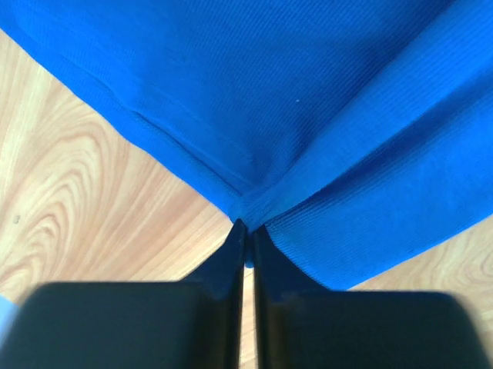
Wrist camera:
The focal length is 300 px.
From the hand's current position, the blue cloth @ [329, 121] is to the right.
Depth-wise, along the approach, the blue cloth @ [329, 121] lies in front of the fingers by 1.1 in.
